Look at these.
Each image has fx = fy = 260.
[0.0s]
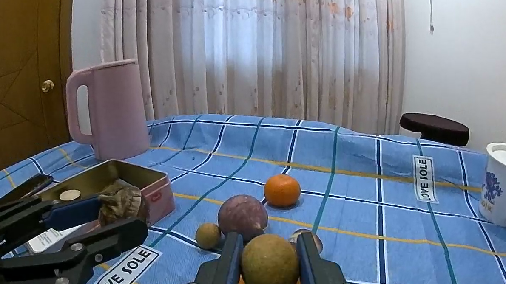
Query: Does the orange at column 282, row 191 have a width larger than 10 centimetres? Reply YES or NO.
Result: NO.
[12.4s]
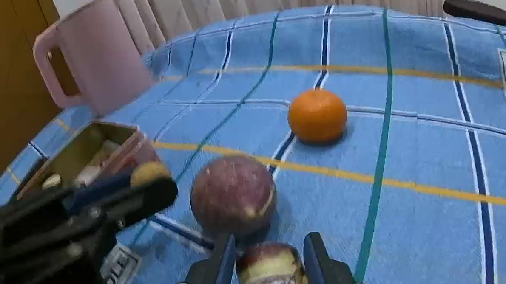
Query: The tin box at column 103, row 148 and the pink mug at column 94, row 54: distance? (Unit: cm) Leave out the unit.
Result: 19.4
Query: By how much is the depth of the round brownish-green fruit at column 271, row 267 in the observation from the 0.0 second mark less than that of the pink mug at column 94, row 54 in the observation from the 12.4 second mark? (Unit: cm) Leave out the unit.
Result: 24.4
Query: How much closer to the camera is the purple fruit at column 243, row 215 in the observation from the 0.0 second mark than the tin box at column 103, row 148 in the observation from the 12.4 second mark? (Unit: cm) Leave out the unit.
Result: 4.8
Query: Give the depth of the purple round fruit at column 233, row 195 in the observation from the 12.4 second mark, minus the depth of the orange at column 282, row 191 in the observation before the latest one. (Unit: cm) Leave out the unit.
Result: -19.3
